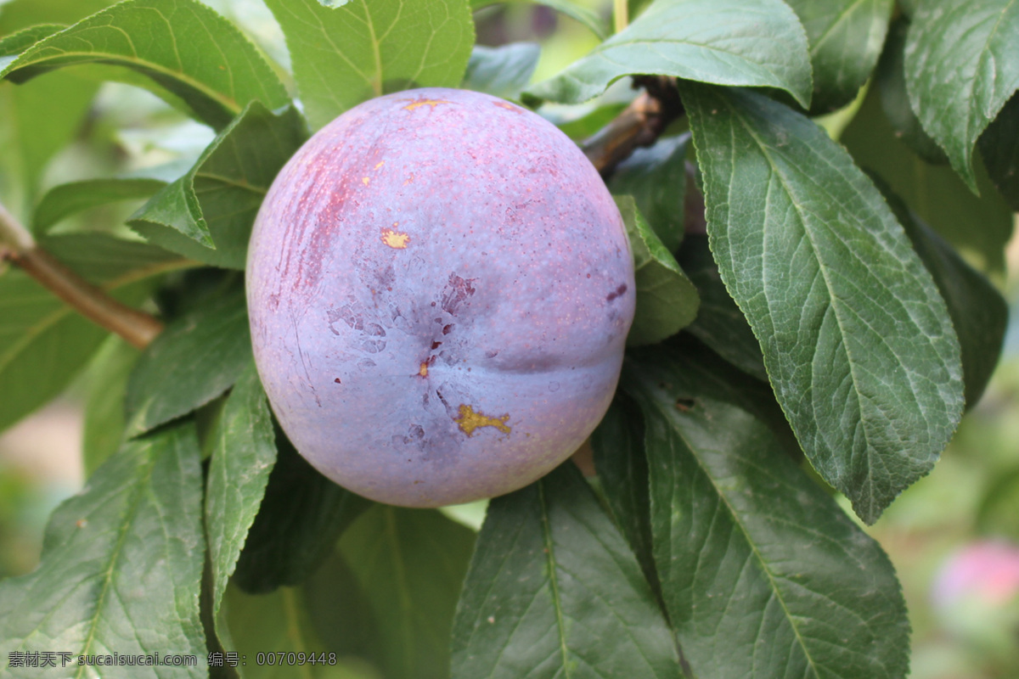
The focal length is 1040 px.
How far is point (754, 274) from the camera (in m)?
0.151
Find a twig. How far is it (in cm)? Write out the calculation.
Position in the image: (635, 123)
Endpoints: (594, 165), (674, 85)
Apparent size = √((674 − 594)² + (165 − 85)²) = 113 px
True size ≈ 2.1 cm
Distance = focal length × true size / apparent size = 1040 × 2.1 / 113 = 19.3 cm
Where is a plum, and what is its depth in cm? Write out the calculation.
Position in the image: (439, 296)
Endpoints: (430, 504), (445, 88)
Apparent size = √((445 − 430)² + (504 − 88)²) = 416 px
True size ≈ 5.7 cm
Distance = focal length × true size / apparent size = 1040 × 5.7 / 416 = 14.2 cm
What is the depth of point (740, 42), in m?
0.157
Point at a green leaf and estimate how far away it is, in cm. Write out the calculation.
Position in the image: (827, 294)
Endpoints: (733, 92), (913, 480)
Apparent size = √((913 − 733)² + (480 − 92)²) = 428 px
True size ≈ 6.3 cm
Distance = focal length × true size / apparent size = 1040 × 6.3 / 428 = 15.3 cm
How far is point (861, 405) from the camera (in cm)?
15.0
